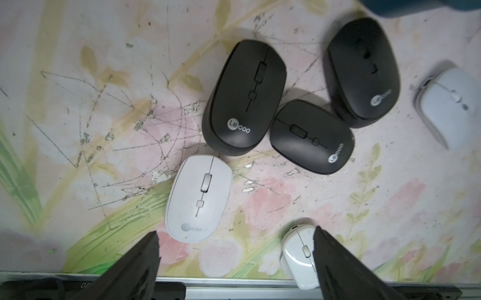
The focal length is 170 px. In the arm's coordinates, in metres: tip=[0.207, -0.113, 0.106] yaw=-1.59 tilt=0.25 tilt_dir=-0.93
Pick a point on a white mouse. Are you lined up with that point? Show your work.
White mouse: at (199, 199)
Spot straight below the gripper: (222, 174)
Error right in the picture ~ -0.023 m
Error up in the picture ~ -0.018 m
Picture right, in the arm's axes = (cos(yaw), sin(yaw)) = (cos(-1.59), sin(-1.59)) = (-0.019, -1.000)
Picture up, in the arm's axes = (-sin(yaw), cos(yaw)) = (1.000, -0.019)
Move = error right * picture right + error up * picture up = -0.023 * (-0.019, -1.000) + (-0.018) * (1.000, -0.019) = (-0.018, 0.023) m
New position = tip + move = (0.207, -0.113) + (-0.018, 0.023) = (0.189, -0.090) m
Length of the move = sqrt((-0.018)**2 + 0.023**2) = 0.029 m
Lined up (within 0.02 m)? 0.029 >= 0.02, so no
